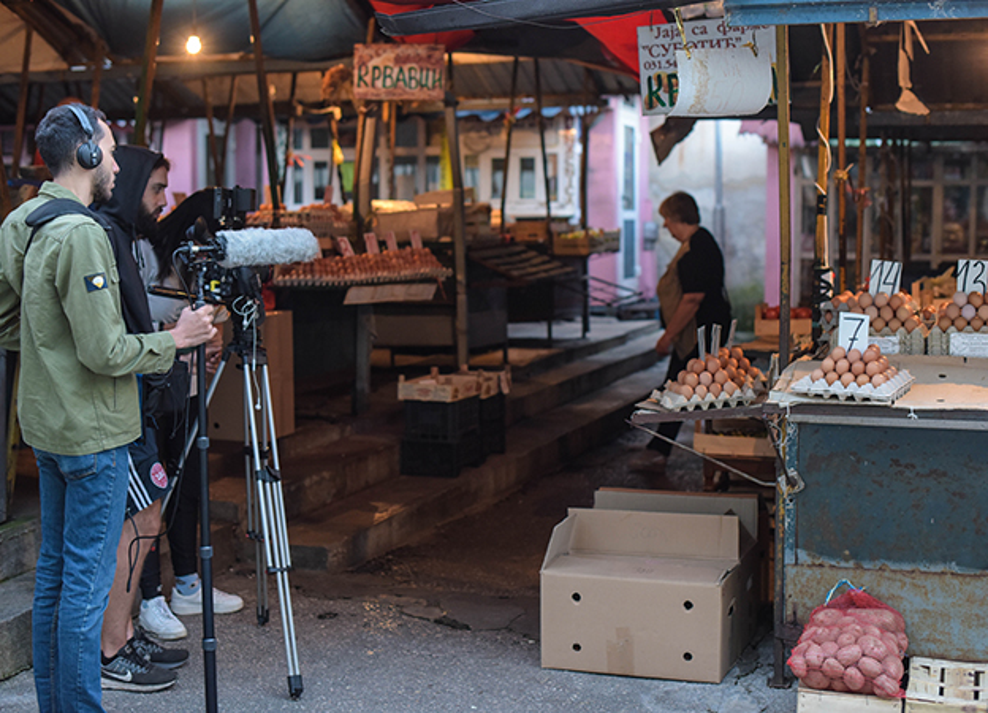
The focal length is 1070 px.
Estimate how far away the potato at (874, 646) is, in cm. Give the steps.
Endpoints: (857, 640), (888, 653)
Real span ~ 11.0 cm
Span in pixels = sqrt((888 - 857)**2 + (653 - 640)**2) = 34 px
Depth = focal length * real span / span in pixels = 1070 * 11.0 / 34 = 346.2 cm
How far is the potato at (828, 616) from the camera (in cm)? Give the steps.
Endpoints: (812, 615), (843, 617)
Real span ~ 11.1 cm
Span in pixels = sqrt((843 - 812)**2 + (617 - 615)**2) = 31 px
Depth = focal length * real span / span in pixels = 1070 * 11.1 / 31 = 383.1 cm
